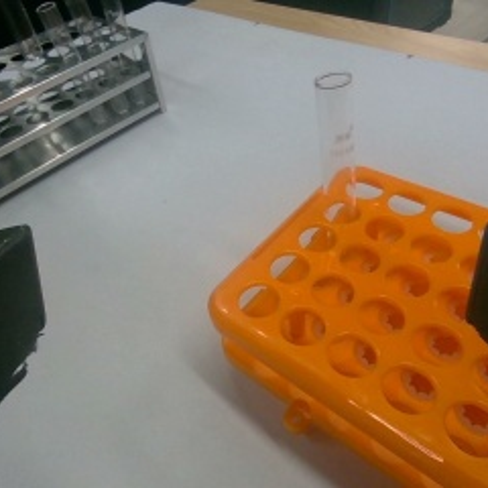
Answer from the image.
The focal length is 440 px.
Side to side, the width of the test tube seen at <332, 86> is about 14 millimeters.
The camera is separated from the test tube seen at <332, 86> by 177 millimeters.
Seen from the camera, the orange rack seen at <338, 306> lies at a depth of 186 millimeters.
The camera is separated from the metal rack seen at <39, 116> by 347 millimeters.
